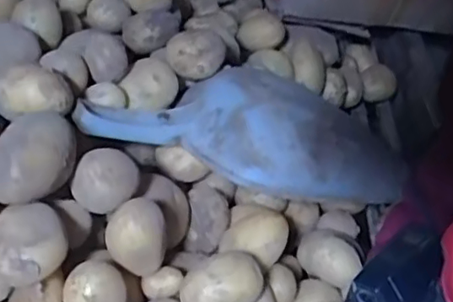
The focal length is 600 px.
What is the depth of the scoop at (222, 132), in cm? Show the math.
Edge pixels: (85, 102), (381, 201)
Actual size ≈ 25.0 cm
Apparent size = √((381 − 85)² + (201 − 102)²) = 312 px
Distance = focal length × actual size ÷ apparent size = 600 × 25.0 ÷ 312 = 48.1 cm
